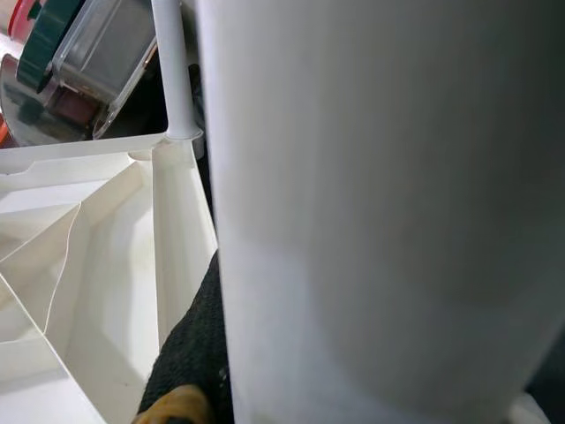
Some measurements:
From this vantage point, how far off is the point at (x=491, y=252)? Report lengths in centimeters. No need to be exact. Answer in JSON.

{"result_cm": 5}

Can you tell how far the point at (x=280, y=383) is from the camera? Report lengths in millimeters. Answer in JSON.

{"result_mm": 65}

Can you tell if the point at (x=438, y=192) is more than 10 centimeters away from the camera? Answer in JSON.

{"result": false}

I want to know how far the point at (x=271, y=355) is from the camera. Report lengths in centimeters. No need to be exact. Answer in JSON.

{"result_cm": 6}

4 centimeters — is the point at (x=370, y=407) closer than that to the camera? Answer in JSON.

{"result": false}

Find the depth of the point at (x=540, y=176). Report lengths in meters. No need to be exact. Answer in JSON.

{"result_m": 0.05}

